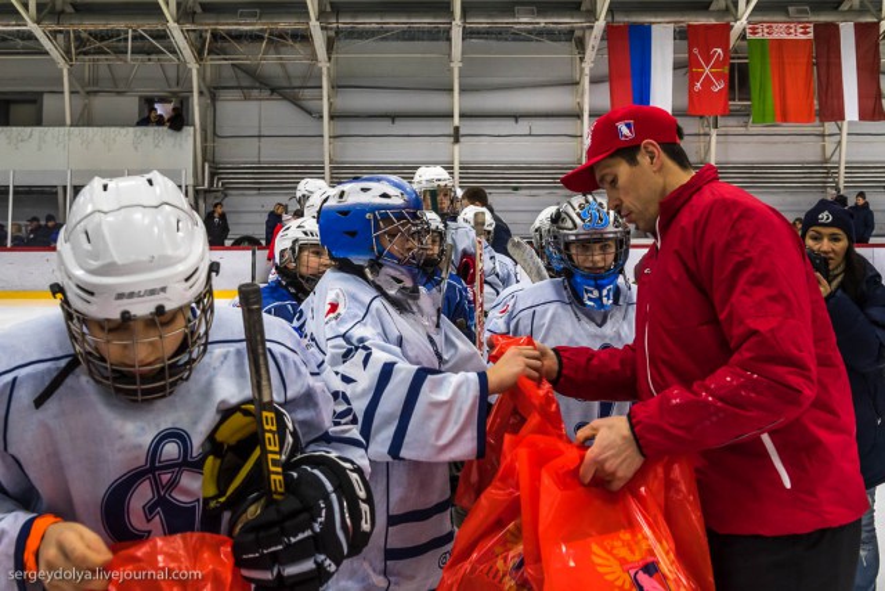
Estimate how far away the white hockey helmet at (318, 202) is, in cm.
425.0
